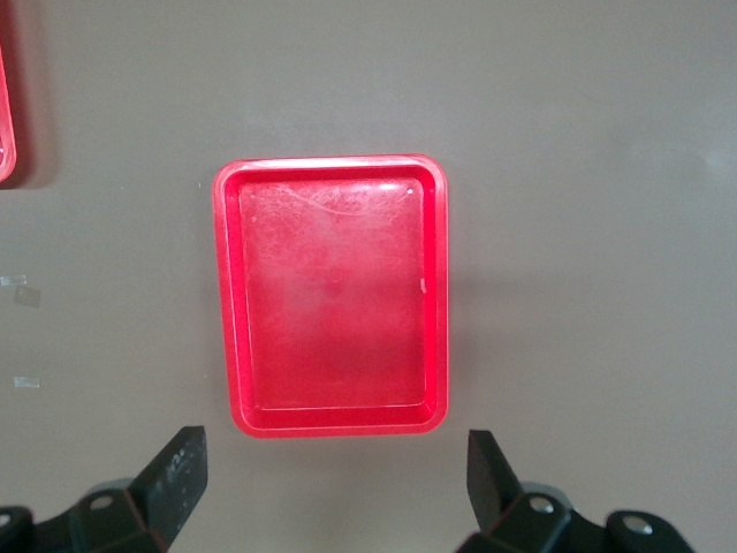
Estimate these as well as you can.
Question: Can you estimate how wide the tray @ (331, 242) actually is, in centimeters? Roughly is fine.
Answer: 27 cm

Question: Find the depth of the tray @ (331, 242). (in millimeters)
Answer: 537 mm

